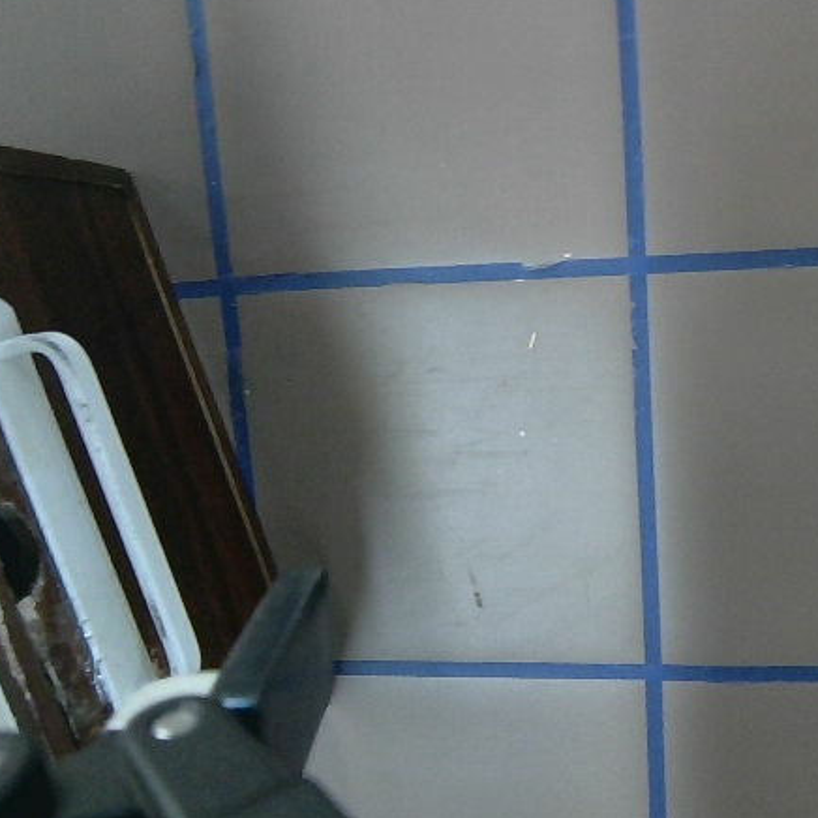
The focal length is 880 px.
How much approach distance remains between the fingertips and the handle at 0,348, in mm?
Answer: 195 millimetres
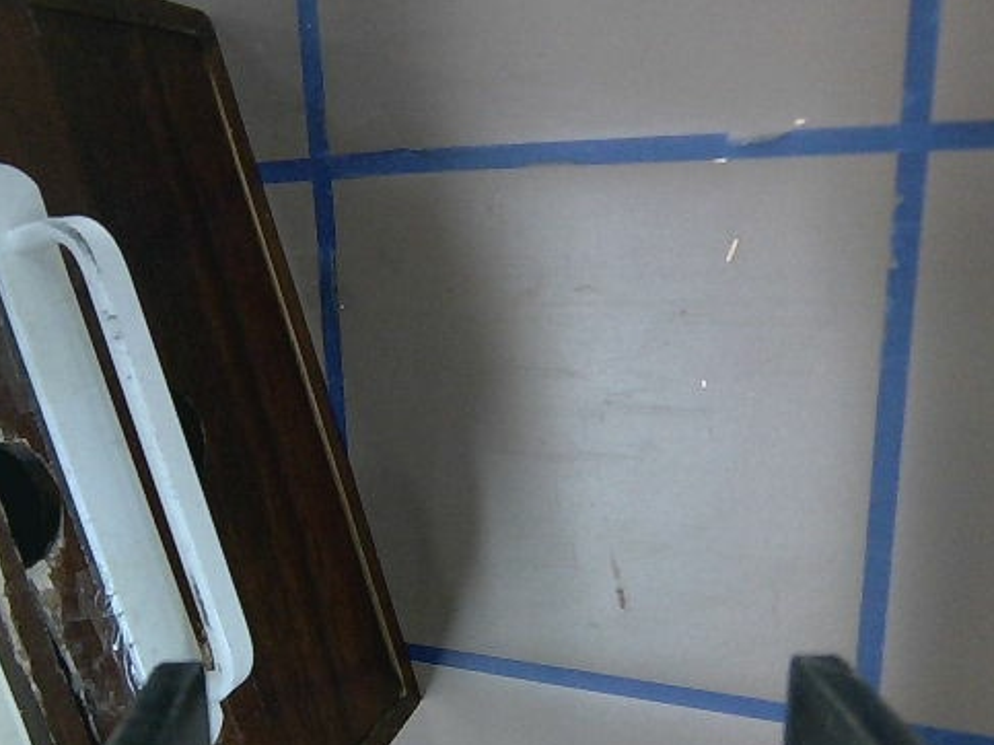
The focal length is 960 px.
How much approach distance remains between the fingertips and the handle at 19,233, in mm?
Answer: 150 millimetres
